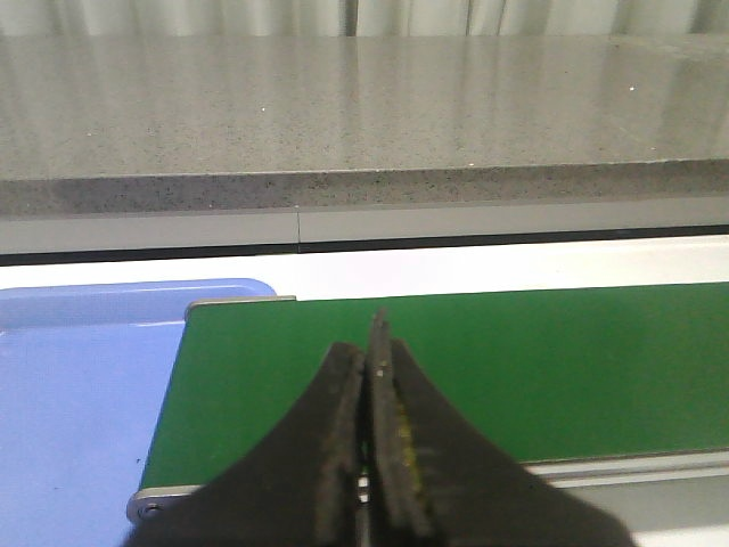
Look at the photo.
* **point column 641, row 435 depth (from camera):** 30.9 cm
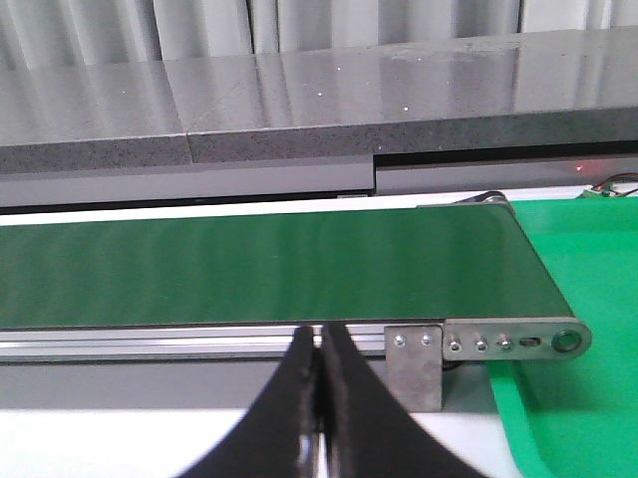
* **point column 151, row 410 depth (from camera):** 33.8 cm
